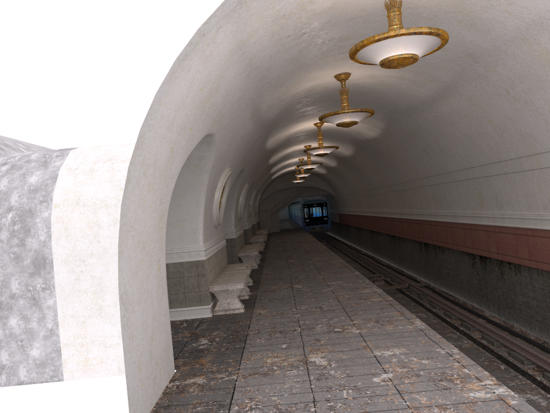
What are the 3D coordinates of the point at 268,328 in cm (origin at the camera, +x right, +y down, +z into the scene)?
(-9, 177, 693)

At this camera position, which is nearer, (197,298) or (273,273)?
(197,298)

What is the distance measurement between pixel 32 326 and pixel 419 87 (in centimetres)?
725

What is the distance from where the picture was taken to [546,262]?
775 centimetres

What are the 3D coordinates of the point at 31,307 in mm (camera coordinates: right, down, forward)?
(-2775, 1153, 5426)

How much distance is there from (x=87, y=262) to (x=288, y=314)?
11.4 ft

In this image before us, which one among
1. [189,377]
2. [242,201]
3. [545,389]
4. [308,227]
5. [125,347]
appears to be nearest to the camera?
[125,347]

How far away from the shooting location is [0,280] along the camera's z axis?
5432mm

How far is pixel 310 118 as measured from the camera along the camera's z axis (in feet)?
40.7

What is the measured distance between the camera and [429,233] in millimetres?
13647

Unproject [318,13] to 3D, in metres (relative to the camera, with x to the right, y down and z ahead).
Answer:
(0.50, -2.20, 5.45)

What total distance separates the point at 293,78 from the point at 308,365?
466 cm

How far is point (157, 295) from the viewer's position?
16.2 ft

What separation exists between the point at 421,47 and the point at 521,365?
17.4 ft

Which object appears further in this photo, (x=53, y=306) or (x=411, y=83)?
(x=411, y=83)

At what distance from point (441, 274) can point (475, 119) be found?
600cm

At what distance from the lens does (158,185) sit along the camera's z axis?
4815mm

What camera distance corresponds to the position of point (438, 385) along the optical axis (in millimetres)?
4280

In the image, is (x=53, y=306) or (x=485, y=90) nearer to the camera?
(x=53, y=306)

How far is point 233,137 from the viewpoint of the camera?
27.4ft

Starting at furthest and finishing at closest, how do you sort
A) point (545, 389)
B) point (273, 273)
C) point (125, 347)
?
point (273, 273) → point (545, 389) → point (125, 347)

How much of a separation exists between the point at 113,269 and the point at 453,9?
198 inches

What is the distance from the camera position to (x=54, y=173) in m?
5.79
